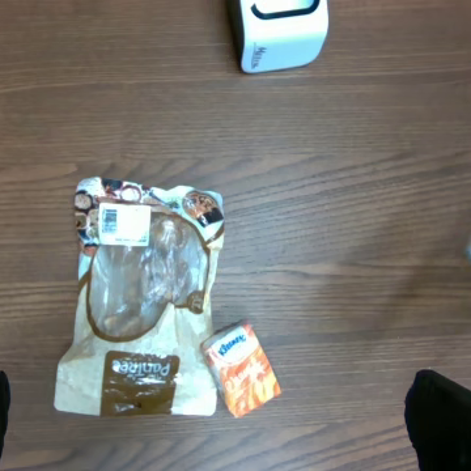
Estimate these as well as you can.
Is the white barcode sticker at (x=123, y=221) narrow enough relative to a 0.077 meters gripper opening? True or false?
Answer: true
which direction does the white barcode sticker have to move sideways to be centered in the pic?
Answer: right
